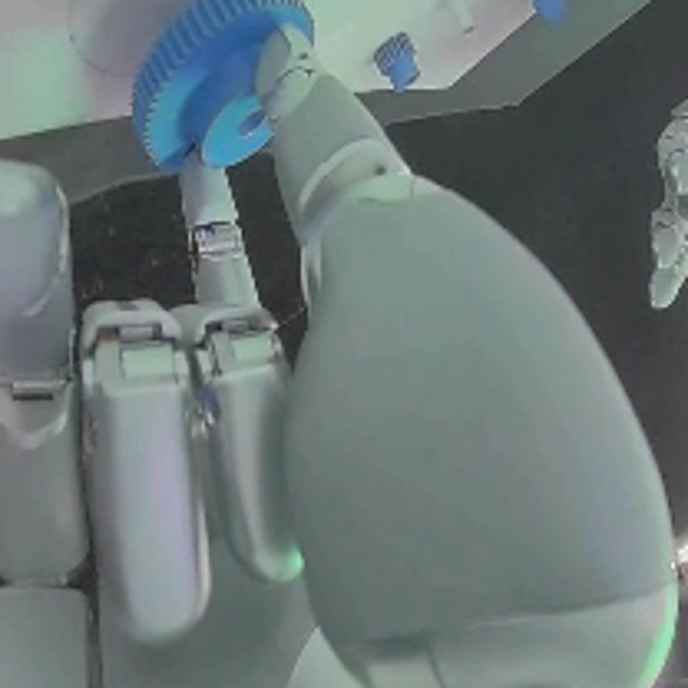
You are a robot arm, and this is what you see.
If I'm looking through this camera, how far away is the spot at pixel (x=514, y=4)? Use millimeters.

Looks like 261 mm.

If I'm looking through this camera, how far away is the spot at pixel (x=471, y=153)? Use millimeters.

Looks like 944 mm.

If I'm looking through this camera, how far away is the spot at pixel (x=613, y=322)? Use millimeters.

Looks like 930 mm.

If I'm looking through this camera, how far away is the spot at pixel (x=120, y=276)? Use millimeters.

Looks like 642 mm.

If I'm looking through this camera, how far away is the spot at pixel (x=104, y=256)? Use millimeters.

Looks like 631 mm.

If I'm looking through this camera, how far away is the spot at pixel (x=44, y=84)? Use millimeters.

Looks like 107 mm.

